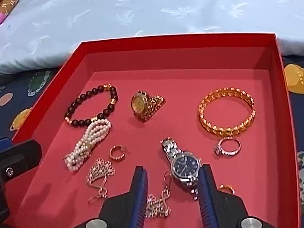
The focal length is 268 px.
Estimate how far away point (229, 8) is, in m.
0.353
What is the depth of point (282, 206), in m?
0.178
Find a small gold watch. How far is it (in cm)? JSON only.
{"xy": [144, 101], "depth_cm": 26.0}
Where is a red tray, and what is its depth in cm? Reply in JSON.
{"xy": [293, 147], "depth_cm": 16.7}
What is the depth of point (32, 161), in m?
0.155
